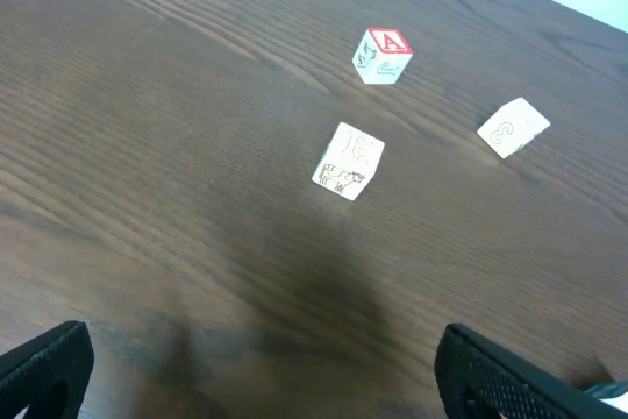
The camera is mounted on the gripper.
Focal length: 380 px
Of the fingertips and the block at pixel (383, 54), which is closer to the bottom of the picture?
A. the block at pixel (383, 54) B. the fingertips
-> B
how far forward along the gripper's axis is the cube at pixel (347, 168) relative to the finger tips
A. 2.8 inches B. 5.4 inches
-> B
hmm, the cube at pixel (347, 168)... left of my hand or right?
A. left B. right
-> B
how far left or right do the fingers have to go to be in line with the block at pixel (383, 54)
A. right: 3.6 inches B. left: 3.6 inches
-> A
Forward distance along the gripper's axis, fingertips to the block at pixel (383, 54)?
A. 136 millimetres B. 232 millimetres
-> B
